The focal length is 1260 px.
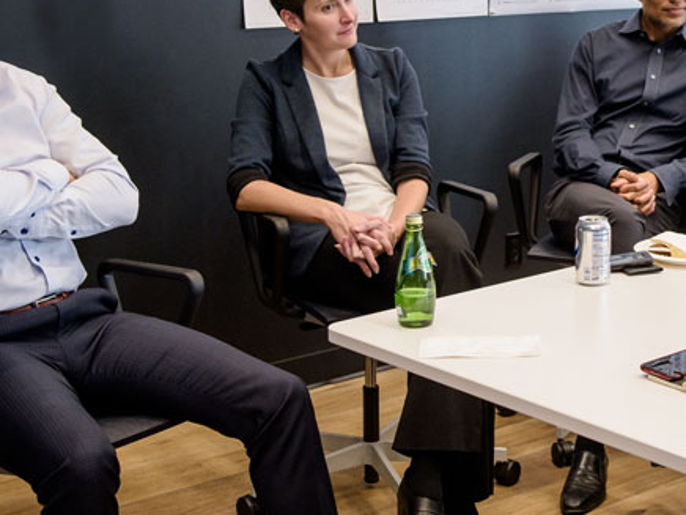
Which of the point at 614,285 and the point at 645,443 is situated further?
the point at 614,285

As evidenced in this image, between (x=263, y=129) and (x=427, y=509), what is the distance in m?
1.05

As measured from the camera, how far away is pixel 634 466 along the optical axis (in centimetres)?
335

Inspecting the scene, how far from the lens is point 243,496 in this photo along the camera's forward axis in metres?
3.19

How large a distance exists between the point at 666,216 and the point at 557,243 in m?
0.37

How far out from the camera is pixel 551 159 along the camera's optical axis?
4498mm

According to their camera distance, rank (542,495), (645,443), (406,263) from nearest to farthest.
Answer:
(645,443) < (406,263) < (542,495)

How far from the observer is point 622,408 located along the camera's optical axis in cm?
170

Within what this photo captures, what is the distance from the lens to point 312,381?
413 cm

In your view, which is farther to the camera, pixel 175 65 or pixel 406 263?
pixel 175 65

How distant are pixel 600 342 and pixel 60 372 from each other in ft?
3.42

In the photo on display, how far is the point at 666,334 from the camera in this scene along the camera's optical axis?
2005 mm

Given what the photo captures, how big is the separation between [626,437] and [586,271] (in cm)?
75

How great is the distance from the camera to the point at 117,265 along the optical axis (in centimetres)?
266

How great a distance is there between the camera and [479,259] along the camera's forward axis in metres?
3.17

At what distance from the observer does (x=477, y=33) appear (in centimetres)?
423

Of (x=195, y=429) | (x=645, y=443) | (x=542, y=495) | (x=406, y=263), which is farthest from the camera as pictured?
(x=195, y=429)

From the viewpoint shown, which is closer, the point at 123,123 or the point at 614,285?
the point at 614,285

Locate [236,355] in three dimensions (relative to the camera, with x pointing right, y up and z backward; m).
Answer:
(-0.20, -0.19, -2.46)

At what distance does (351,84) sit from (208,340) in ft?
3.57

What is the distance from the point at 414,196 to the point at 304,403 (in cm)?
105

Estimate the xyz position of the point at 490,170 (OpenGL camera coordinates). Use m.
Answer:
(0.51, 0.30, -4.36)

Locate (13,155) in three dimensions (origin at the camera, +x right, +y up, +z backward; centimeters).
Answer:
(-66, 21, -263)
